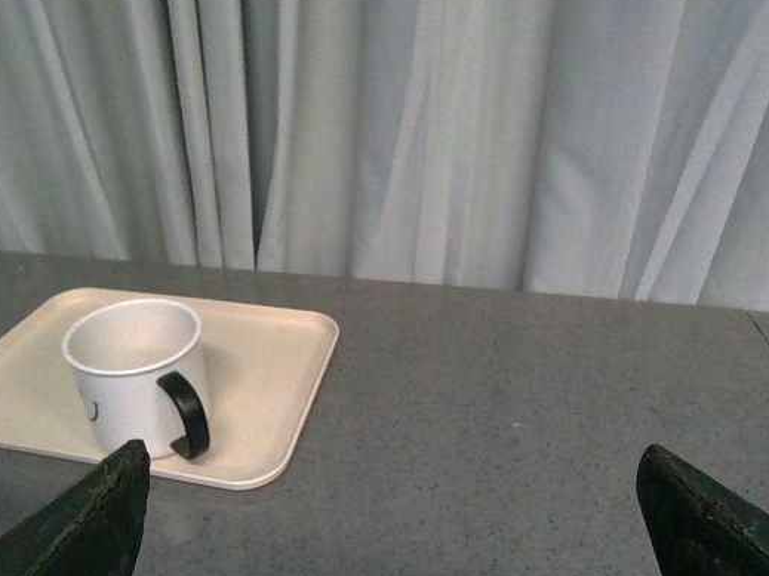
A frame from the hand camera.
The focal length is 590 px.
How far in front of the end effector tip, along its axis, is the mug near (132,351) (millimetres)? ~312 millimetres
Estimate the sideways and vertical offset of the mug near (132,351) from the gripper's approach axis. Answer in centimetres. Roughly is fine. Left by 18 centimetres; down by 18 centimetres
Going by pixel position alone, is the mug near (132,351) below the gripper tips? No
